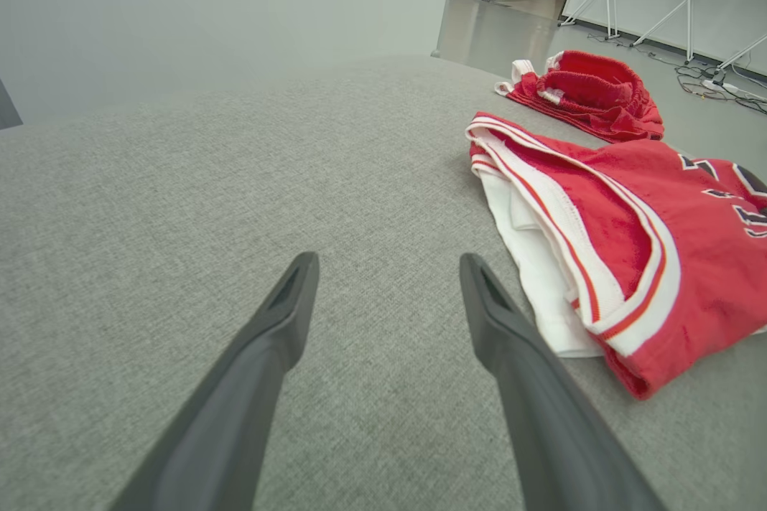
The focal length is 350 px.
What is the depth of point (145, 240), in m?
0.155
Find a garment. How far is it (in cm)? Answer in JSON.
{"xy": [590, 92], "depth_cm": 33.9}
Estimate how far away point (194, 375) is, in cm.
11.6
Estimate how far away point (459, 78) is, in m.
0.429
